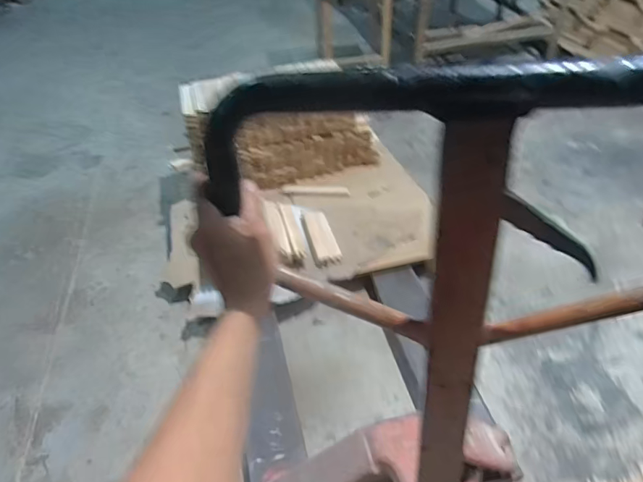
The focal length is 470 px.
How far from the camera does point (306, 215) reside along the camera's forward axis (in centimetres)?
184.1

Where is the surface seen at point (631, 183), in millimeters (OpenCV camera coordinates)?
(1335, -248, 2014)

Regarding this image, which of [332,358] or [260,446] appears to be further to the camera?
[332,358]

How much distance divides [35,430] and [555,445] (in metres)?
1.521

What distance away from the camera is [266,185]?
2.038 metres

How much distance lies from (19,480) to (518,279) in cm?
169.7

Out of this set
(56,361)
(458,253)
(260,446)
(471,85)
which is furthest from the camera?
(56,361)

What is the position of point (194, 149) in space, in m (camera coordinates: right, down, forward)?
(-0.510, -0.367, 1.877)

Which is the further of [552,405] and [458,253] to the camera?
[552,405]

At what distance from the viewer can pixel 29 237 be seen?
6.601ft

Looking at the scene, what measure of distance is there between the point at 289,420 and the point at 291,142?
1.104 m

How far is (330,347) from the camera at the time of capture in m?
1.530

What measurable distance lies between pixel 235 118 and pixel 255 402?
112.5 centimetres

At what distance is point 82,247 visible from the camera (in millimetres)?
1951

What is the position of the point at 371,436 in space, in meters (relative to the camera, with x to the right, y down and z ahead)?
(0.100, 0.388, 0.926)

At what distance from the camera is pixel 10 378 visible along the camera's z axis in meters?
1.522

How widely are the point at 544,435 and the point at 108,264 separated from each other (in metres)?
1.640

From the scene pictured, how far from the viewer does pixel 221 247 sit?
14.63 inches

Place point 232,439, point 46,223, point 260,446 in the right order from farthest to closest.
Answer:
point 46,223
point 260,446
point 232,439

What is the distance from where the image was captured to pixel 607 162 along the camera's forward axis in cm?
235.9

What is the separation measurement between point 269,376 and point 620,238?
1575 millimetres

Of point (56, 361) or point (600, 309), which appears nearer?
point (600, 309)

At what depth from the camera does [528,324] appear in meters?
0.409
